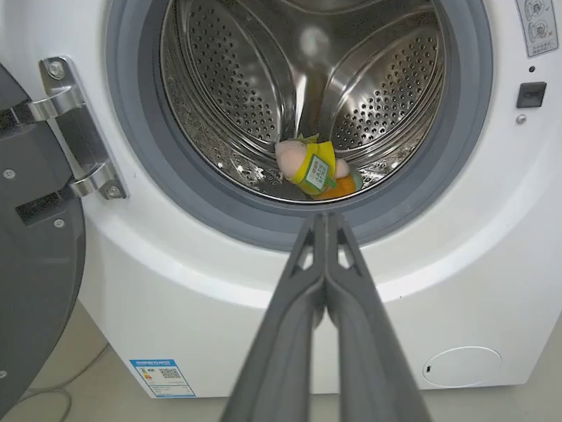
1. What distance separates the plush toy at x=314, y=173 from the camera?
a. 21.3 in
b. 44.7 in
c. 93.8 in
a
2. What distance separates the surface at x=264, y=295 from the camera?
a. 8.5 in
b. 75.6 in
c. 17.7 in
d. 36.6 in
c
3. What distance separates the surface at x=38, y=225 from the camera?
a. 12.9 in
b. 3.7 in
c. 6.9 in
a
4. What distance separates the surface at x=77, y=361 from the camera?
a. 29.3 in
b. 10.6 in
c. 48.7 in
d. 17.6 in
a
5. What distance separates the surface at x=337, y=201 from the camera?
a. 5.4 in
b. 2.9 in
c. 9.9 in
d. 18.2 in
d
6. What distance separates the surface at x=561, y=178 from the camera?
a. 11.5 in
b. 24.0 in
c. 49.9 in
a
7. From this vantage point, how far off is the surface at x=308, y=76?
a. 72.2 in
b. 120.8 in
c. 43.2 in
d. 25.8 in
d
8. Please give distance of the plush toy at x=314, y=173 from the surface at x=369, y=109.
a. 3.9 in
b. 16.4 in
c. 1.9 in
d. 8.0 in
d
